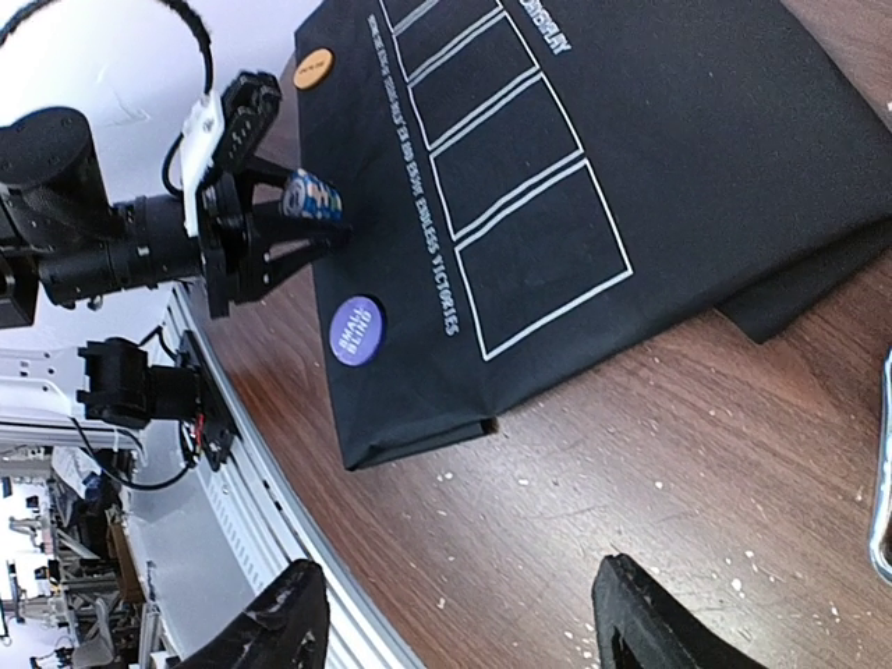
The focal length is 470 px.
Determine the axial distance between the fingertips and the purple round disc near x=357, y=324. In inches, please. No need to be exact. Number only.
9
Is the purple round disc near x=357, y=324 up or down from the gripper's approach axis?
down
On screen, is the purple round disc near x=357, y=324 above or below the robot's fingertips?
above
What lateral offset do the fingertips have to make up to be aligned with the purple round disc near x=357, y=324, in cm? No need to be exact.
left 7
